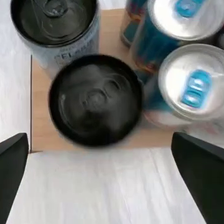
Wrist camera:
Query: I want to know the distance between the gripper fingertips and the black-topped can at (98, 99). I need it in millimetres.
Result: 26 millimeters.
